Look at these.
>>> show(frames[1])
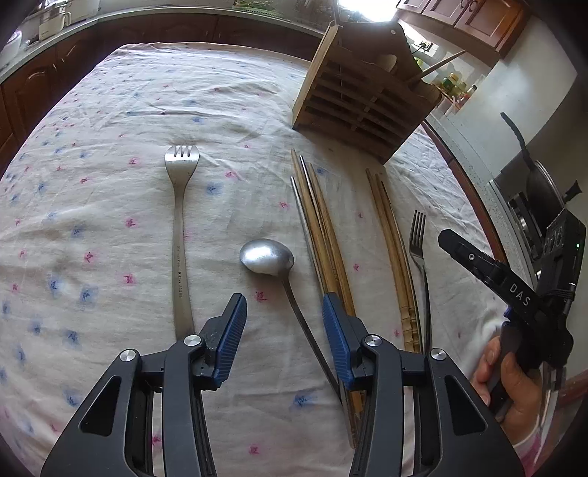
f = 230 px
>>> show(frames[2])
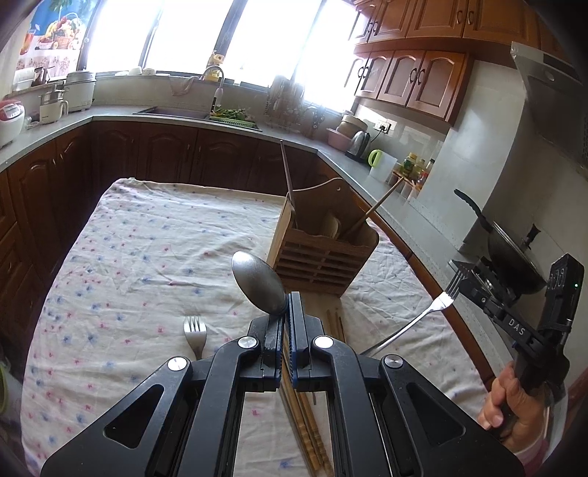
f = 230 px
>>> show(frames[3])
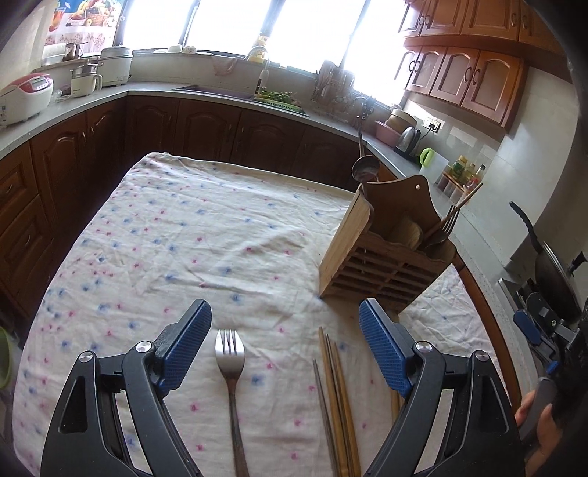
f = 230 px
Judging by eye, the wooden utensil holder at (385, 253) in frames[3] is 23.5 cm from the camera.
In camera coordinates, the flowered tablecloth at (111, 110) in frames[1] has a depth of 17.0 cm.
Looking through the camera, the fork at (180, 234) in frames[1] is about 14.0 cm away.
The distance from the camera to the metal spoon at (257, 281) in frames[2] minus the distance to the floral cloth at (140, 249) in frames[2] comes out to -23.3 cm.
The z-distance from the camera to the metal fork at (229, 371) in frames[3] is 17.9 cm.
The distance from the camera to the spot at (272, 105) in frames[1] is 26.2 cm.
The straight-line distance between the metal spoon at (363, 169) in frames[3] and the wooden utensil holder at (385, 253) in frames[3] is 9.6 cm.
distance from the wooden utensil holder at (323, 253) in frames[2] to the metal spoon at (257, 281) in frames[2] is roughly 24.7 cm
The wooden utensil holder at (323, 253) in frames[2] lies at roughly 33.1 cm from the camera.
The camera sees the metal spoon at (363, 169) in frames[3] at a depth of 22.5 cm.
